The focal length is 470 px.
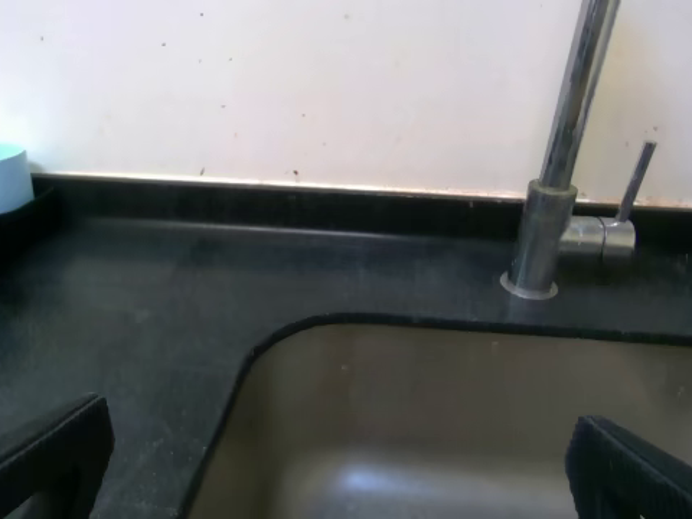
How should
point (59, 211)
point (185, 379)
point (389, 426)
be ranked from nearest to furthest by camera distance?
point (185, 379) < point (389, 426) < point (59, 211)

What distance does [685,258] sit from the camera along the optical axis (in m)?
0.487

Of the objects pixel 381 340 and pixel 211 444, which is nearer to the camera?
pixel 211 444

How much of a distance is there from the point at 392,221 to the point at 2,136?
1.426 ft

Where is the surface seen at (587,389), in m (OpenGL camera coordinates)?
(0.202, -0.109, -0.395)

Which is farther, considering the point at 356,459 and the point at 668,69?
the point at 668,69

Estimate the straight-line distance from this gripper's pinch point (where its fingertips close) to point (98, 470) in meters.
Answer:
0.049

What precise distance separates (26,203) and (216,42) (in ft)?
0.828

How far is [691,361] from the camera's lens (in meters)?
0.380

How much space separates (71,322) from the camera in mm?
375

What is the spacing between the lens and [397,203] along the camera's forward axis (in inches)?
19.51

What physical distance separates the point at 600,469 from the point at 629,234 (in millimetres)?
357

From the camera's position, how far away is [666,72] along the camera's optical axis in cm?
43.7

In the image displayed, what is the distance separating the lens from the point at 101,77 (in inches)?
18.44

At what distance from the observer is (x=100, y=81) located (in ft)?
1.545

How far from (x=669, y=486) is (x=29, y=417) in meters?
0.337

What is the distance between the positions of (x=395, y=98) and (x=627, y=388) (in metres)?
0.329

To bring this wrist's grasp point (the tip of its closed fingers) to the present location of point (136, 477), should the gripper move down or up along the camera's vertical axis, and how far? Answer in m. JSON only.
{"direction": "down", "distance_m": 0.084}

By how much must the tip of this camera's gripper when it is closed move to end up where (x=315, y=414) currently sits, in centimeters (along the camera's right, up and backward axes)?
(-2.5, -9.3, -29.3)

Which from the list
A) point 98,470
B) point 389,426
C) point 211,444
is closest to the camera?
point 98,470

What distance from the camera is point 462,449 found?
402 millimetres

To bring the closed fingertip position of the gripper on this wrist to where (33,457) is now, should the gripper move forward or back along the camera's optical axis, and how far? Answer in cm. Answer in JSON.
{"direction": "back", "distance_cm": 2.4}

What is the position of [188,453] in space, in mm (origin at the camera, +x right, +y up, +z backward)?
(-91, -112, -268)

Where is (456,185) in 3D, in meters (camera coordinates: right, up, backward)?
(0.115, 0.078, -0.496)

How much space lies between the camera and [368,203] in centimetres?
49.8

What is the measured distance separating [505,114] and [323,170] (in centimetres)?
18.8

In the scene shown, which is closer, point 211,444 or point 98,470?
point 98,470
